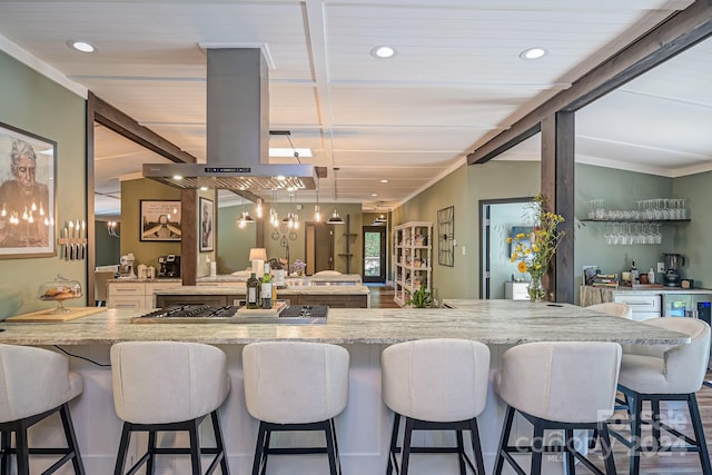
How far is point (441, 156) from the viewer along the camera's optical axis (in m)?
5.58

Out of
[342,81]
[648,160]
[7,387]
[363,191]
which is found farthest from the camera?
[363,191]

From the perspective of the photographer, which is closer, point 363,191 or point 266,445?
point 266,445

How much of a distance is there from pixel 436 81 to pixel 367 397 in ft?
7.48

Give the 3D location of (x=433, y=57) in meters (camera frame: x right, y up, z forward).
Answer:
(0.51, 1.19, 2.63)

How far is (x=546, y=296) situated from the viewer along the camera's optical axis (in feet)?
11.3

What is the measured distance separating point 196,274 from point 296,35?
374cm

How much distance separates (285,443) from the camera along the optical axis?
2.37m

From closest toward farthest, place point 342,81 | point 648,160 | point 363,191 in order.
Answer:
point 342,81 < point 648,160 < point 363,191

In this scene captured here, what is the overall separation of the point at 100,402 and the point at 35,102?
6.62ft

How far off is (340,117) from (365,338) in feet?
8.15

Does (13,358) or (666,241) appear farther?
(666,241)

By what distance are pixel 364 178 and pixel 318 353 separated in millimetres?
5775

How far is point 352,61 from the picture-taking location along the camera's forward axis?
8.86 feet

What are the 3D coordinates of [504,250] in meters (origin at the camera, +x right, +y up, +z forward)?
(2.24, -0.20, 6.02)

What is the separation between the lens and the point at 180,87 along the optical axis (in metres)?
3.11

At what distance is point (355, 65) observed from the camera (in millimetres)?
2750

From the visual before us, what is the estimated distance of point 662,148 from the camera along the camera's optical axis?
4.43 meters

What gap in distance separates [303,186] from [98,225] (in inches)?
537

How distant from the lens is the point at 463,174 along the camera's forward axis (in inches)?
229

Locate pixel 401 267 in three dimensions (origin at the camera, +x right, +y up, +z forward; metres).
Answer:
(1.15, -0.76, 10.15)

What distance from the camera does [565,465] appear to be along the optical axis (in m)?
2.32

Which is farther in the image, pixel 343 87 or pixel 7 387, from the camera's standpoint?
pixel 343 87
